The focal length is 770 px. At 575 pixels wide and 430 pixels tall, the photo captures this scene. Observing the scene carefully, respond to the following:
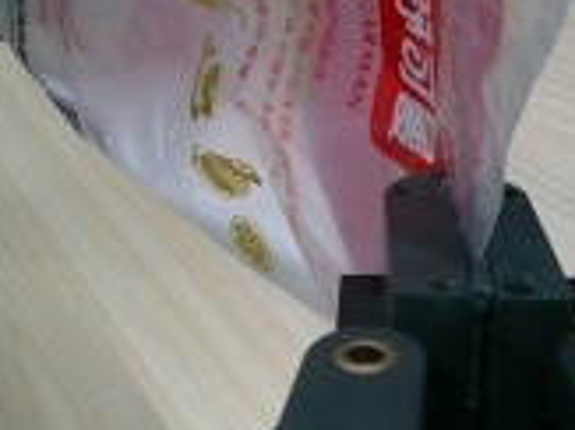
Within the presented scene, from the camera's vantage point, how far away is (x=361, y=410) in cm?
6.5

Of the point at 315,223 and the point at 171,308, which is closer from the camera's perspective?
the point at 315,223

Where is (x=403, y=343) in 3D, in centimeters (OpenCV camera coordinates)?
(1.1, 1.2, 7.3)

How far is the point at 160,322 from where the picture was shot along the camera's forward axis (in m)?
0.361

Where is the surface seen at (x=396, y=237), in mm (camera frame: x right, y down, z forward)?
(13, 3, 90)

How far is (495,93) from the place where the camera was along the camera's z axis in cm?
8.7

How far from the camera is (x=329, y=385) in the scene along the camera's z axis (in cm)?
6.8

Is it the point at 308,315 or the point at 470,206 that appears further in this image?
the point at 308,315

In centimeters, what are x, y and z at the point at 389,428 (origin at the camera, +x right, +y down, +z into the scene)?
(0.8, 1.7, 6.2)

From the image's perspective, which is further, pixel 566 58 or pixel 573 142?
pixel 566 58

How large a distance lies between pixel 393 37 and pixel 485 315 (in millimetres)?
48

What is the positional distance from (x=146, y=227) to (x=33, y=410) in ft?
0.354

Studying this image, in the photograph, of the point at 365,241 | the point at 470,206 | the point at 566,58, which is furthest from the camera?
the point at 566,58

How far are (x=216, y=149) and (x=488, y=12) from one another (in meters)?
0.098

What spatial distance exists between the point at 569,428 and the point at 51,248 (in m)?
0.382

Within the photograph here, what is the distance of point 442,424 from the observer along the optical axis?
7.9 cm

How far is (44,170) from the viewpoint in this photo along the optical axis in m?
0.475

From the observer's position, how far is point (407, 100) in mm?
116

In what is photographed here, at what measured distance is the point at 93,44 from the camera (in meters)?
0.194

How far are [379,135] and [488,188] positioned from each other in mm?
41

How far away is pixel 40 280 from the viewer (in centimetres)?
40.4

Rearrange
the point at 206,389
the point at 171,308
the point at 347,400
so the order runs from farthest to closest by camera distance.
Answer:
the point at 171,308 > the point at 206,389 > the point at 347,400
